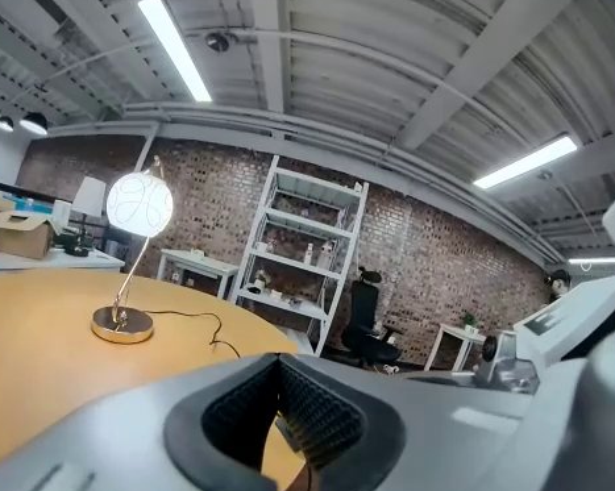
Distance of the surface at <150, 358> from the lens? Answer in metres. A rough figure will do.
0.29 metres

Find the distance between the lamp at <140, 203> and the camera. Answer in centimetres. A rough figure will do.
27 centimetres

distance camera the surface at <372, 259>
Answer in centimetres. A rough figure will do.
259 centimetres

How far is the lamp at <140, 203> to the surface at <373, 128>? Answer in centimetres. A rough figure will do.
288 centimetres

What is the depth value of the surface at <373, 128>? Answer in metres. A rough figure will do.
2.44 metres

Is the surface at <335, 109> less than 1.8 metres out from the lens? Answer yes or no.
no

